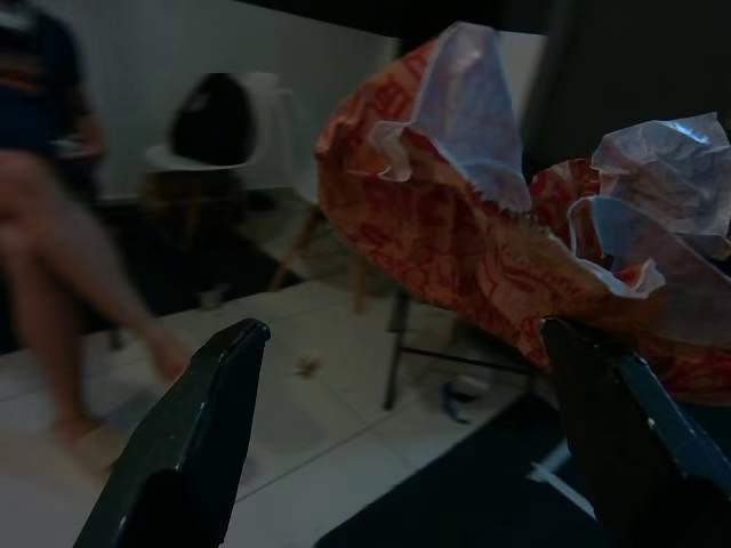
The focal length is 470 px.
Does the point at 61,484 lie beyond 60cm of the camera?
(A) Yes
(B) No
A
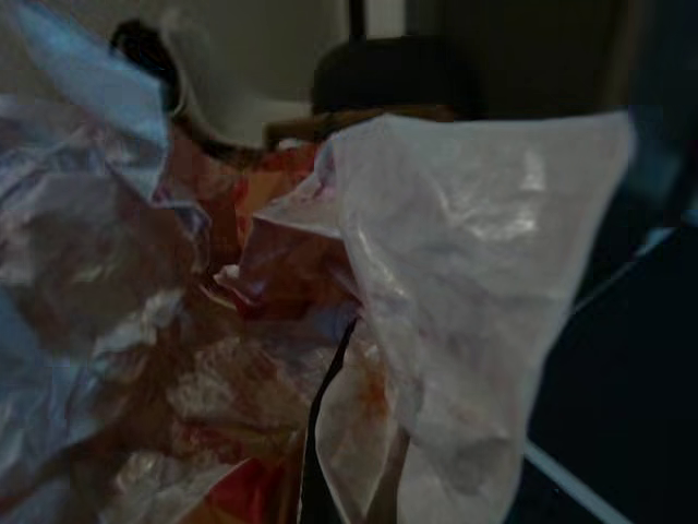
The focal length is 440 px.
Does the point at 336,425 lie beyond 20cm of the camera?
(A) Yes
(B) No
B
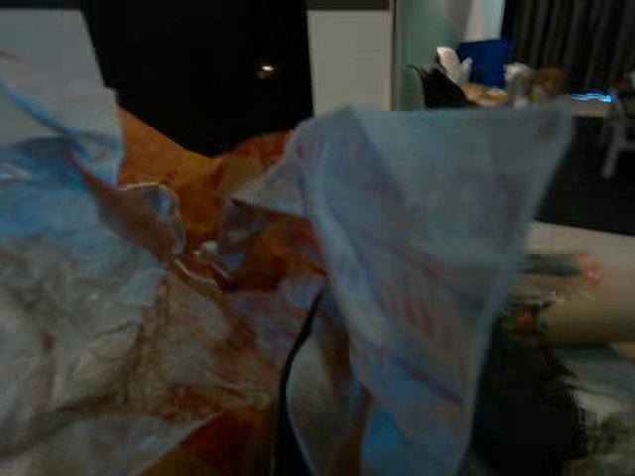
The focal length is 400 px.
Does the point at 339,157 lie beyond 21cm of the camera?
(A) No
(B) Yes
A
